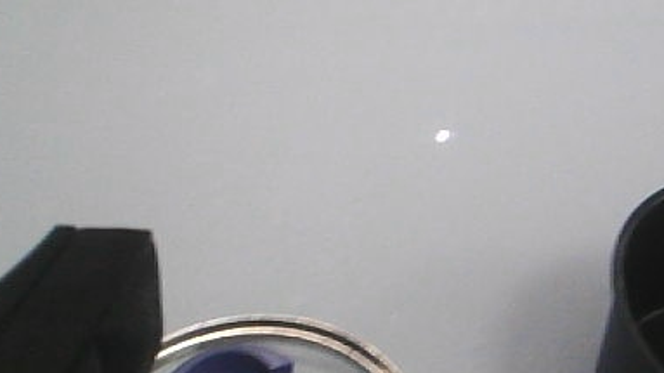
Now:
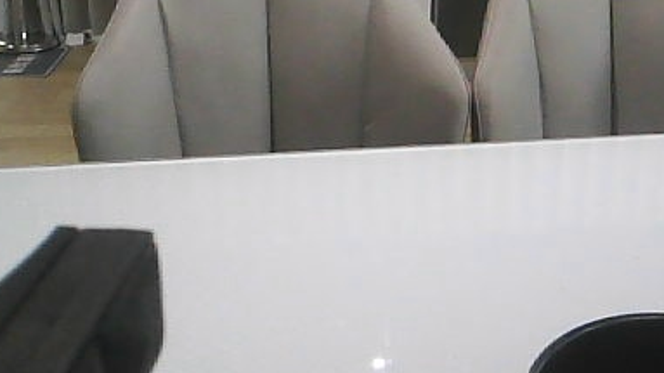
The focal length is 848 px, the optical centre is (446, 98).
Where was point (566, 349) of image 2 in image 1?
[663, 205]
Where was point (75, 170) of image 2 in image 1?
out of view
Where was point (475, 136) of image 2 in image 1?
out of view
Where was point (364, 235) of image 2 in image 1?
[450, 36]
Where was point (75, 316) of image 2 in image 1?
on the gripper
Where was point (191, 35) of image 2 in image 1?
out of view
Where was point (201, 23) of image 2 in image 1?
out of view
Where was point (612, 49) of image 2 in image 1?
out of view
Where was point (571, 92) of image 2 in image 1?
out of view
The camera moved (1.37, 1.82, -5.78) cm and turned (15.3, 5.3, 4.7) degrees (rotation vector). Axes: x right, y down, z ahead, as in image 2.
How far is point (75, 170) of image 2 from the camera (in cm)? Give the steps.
Same point in image 1: out of view, so can't triangulate
Depth ≈ 83.9 cm
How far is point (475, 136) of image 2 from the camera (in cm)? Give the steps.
Same point in image 1: out of view, so can't triangulate
Depth ≈ 116.3 cm
